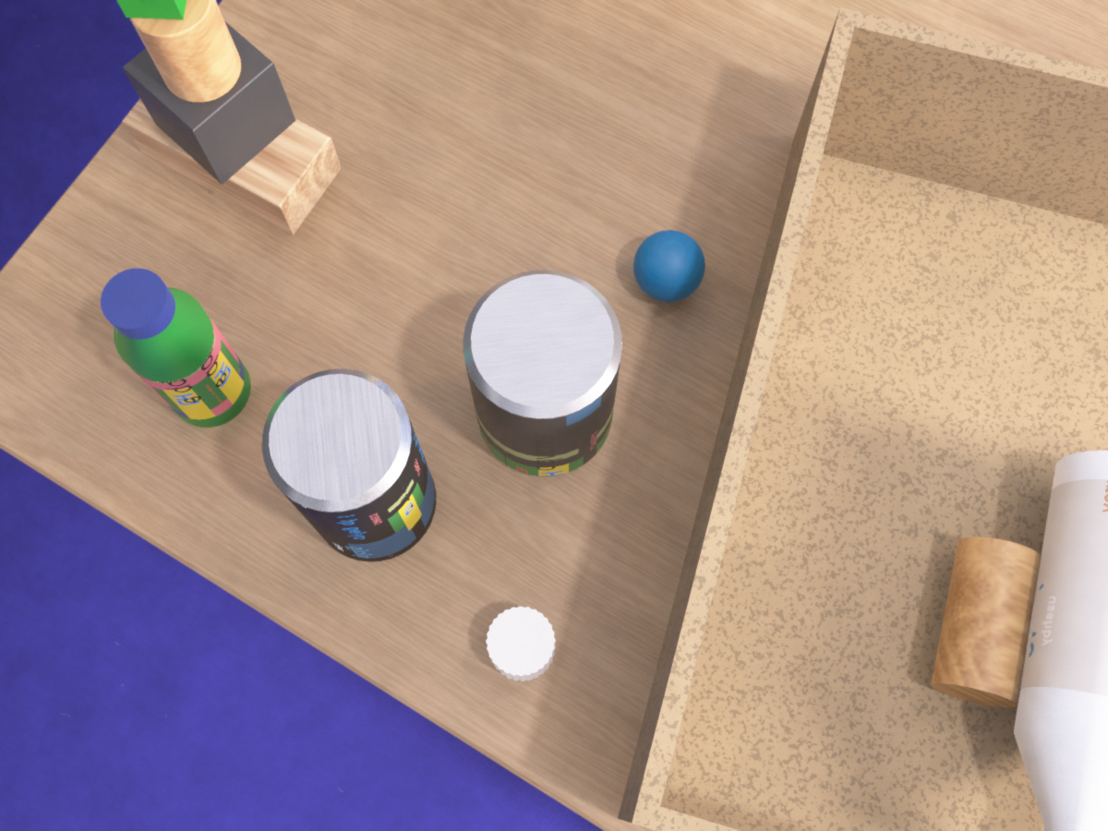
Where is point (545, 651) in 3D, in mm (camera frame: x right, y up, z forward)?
(-4, -116, 582)

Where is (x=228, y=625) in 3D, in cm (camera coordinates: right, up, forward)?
(-38.1, -24.6, 138.4)

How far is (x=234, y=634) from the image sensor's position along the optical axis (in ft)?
4.529

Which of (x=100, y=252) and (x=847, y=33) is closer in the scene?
(x=847, y=33)

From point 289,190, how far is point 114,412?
15.6 centimetres

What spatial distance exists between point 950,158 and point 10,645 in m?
1.188

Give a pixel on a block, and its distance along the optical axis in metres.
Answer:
(221, 119), 0.613 metres

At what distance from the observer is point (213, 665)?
137.0 centimetres

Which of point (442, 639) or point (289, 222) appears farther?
point (289, 222)

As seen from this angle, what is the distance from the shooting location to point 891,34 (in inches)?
22.98

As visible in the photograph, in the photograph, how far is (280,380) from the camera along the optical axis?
656mm

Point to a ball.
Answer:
(668, 266)

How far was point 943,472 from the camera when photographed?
2.085 ft

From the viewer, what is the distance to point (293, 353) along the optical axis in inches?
26.03

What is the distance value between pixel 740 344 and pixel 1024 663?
0.713ft

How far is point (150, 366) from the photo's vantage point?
22.11 inches

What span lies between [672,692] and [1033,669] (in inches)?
7.54

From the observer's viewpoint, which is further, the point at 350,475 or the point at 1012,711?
the point at 1012,711

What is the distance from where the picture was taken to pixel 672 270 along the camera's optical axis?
0.636m
